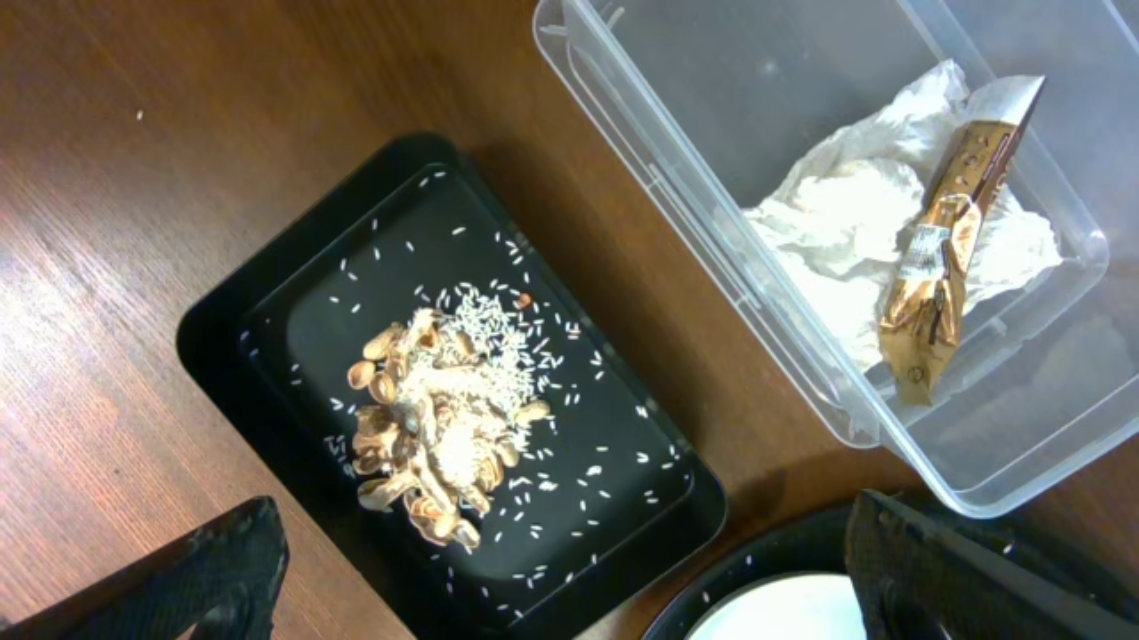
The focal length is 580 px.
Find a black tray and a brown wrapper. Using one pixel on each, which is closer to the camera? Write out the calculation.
Black tray: pixel (274, 335), depth: about 33.8 cm
Brown wrapper: pixel (919, 328), depth: about 30.2 cm
Depths: 30.2 < 33.8
Closer to the camera: brown wrapper
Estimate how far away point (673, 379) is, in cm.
34.5
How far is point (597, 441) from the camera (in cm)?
34.6
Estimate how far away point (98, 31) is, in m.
0.32
